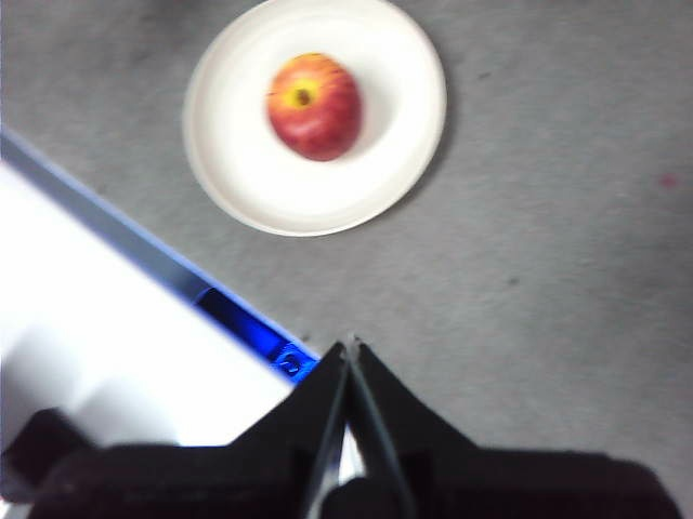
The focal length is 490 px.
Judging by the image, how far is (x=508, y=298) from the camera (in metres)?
0.36

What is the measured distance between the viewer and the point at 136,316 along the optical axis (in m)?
0.39

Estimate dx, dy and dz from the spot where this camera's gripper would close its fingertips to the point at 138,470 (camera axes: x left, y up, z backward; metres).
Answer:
(0.023, 0.003, 0.081)

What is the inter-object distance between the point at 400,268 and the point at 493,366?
3.90 inches

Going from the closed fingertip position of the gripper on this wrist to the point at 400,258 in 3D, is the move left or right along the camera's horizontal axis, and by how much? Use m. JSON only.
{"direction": "right", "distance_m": 0.035}

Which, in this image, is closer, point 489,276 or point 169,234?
point 489,276

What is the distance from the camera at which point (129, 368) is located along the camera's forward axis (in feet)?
1.26

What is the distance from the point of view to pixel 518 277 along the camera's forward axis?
36.4 cm

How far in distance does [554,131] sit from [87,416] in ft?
1.39

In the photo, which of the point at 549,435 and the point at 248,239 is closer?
the point at 549,435

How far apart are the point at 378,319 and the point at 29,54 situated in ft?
1.29

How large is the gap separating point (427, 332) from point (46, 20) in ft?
1.44

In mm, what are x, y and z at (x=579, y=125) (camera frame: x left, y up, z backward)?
(-170, 100, -373)

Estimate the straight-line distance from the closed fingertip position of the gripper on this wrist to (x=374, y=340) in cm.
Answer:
24.1

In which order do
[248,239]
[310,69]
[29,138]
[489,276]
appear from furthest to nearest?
[29,138], [248,239], [489,276], [310,69]

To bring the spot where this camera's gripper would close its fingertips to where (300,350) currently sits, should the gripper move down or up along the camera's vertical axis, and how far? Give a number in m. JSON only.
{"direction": "down", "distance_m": 0.046}

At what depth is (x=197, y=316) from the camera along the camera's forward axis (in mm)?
388

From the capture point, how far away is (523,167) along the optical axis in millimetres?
374

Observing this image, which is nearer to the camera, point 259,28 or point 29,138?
point 259,28

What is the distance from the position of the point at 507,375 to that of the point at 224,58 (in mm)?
332

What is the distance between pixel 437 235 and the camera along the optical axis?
1.235ft

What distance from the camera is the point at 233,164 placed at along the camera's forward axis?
0.40m

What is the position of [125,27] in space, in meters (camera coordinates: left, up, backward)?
(0.203, 0.203, -0.432)

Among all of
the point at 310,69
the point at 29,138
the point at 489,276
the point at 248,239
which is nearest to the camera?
the point at 310,69

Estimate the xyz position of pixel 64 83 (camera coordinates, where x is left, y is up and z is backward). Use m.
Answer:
(0.255, 0.153, -0.430)

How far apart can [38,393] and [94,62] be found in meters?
0.28

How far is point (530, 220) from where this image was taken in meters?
0.37
